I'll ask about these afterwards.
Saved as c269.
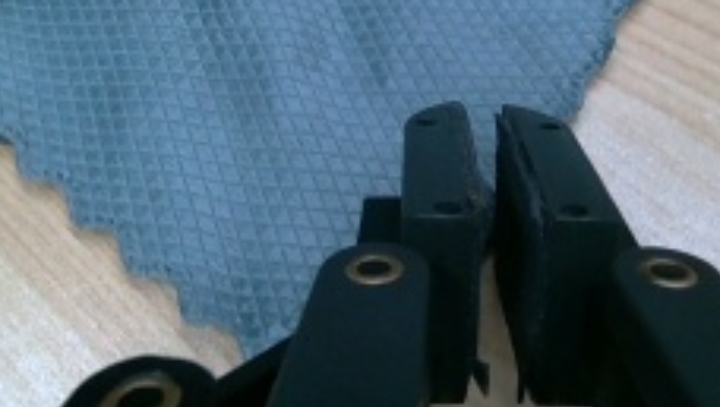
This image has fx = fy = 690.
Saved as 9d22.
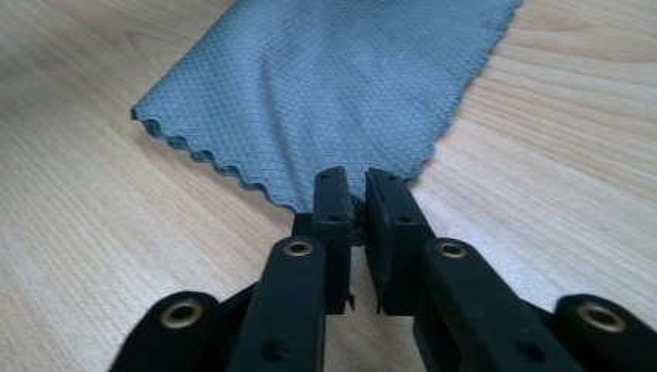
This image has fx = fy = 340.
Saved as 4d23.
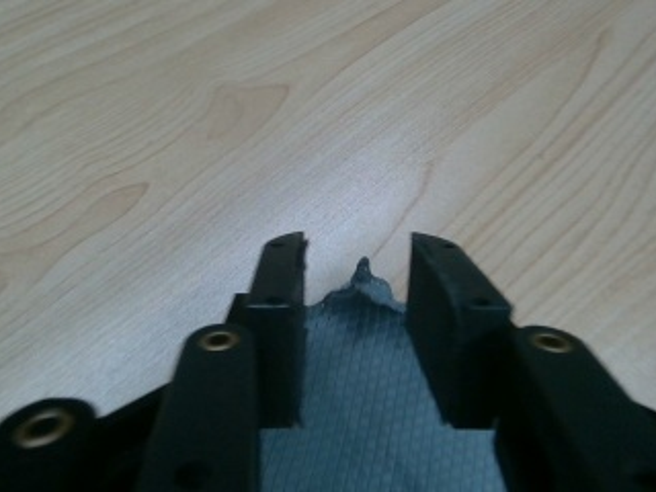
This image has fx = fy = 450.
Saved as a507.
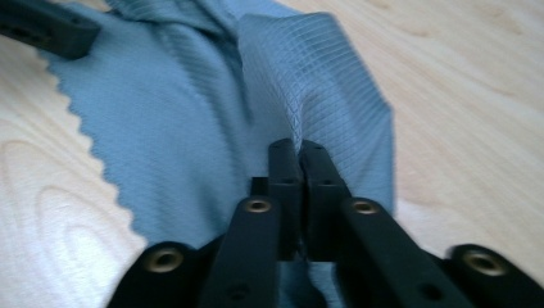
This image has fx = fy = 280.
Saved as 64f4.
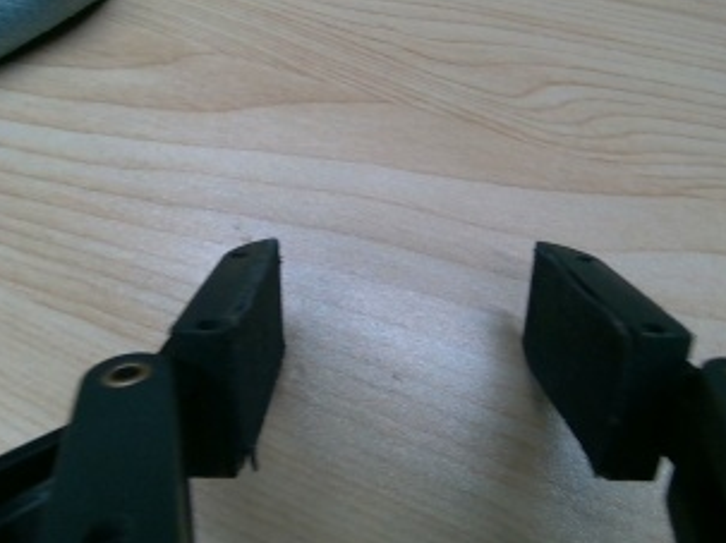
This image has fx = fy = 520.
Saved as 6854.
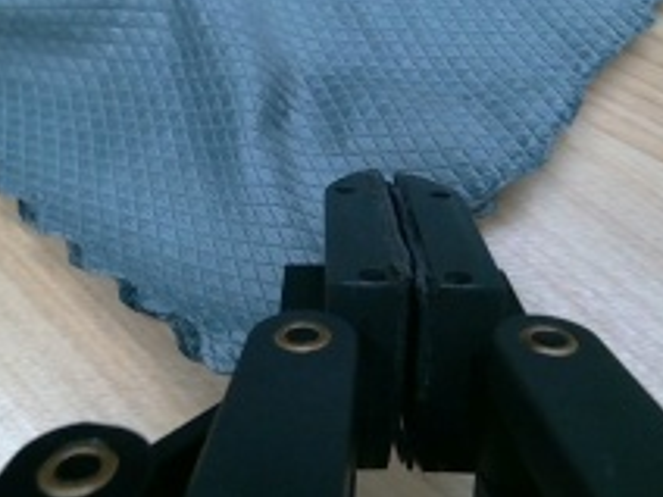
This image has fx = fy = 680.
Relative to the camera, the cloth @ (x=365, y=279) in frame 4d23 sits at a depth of 13.0 cm.
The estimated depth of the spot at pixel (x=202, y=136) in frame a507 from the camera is 11.8 cm.
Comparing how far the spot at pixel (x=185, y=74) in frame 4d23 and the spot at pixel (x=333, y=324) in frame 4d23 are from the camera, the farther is the spot at pixel (x=185, y=74) in frame 4d23.
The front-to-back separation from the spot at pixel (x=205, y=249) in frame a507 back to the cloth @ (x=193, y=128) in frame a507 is 5.5 cm.
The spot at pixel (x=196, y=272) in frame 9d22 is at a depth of 11.4 cm.
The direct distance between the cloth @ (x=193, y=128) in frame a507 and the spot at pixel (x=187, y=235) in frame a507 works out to 4.6 cm.
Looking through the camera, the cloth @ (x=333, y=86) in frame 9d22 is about 13.4 cm away.
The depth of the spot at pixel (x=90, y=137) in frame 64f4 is 13.5 cm.
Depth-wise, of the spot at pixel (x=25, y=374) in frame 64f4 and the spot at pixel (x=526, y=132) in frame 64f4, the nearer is the spot at pixel (x=25, y=374) in frame 64f4.
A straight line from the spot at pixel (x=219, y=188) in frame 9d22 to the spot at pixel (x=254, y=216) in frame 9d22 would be 2.1 cm long.
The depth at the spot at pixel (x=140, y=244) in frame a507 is 11.0 cm.
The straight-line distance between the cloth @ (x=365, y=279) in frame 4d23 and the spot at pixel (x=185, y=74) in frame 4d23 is 11.4 cm.
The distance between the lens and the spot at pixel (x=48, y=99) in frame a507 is 13.4 cm.
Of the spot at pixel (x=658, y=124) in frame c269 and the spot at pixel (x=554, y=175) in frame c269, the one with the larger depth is the spot at pixel (x=658, y=124) in frame c269.
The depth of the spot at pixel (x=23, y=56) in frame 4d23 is 17.5 cm.
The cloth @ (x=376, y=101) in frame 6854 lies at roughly 11.3 cm from the camera.
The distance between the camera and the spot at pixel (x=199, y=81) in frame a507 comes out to 13.5 cm.
